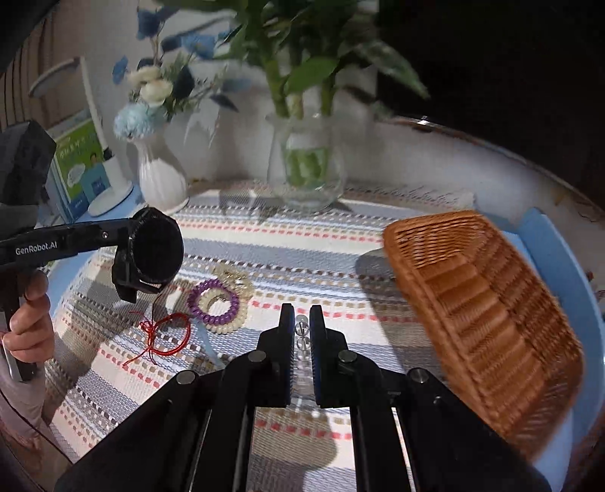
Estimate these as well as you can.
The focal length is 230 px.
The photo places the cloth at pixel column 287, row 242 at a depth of 325 mm.
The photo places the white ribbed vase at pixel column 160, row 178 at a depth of 336 mm.
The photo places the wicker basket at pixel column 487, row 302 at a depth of 217 mm.
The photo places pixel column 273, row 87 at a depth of 236 mm.
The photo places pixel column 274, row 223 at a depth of 358 mm.
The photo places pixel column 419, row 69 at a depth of 183 mm.
